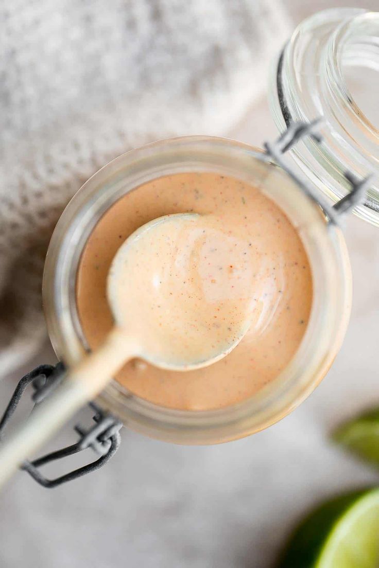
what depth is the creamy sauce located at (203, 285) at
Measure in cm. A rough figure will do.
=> Roughly 23 centimetres
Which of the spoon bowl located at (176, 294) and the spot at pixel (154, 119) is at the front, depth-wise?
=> The spoon bowl located at (176, 294)
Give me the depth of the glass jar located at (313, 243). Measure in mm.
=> Roughly 220 millimetres
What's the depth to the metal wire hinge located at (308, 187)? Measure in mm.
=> Roughly 212 millimetres
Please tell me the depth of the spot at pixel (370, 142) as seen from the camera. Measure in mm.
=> Roughly 237 millimetres
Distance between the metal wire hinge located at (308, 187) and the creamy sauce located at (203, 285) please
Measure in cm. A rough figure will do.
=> Roughly 4 centimetres
